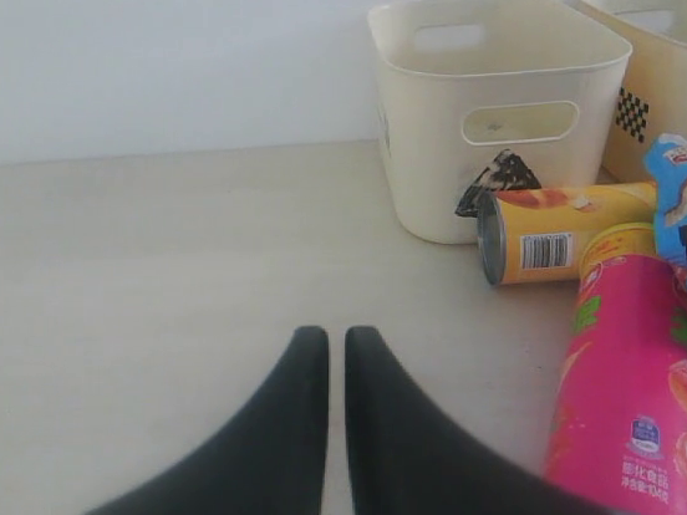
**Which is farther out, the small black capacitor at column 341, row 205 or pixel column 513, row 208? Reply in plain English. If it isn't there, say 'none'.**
none

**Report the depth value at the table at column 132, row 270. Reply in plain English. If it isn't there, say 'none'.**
The distance from the camera to the table at column 132, row 270 comes out to 49.8 centimetres.

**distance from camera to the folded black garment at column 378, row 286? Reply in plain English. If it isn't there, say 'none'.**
none

